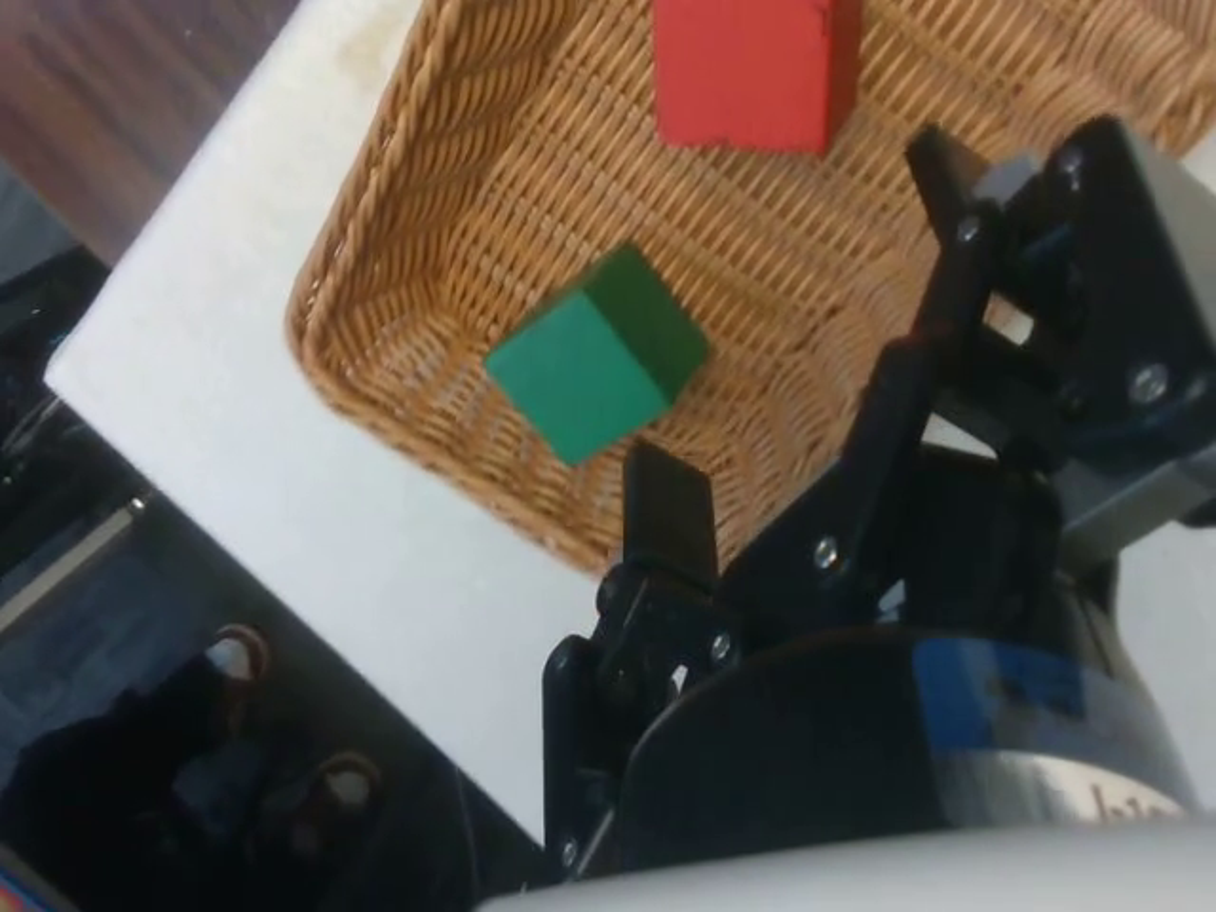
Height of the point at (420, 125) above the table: 58 millimeters
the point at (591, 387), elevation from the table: 67 millimeters
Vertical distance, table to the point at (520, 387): 67 millimeters
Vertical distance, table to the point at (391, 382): 48 millimeters
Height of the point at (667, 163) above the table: 15 millimeters
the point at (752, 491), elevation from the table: 40 millimeters
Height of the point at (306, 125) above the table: 0 millimeters
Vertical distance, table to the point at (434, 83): 63 millimeters
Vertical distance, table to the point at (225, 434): 0 millimeters
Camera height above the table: 381 millimeters
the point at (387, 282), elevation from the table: 38 millimeters
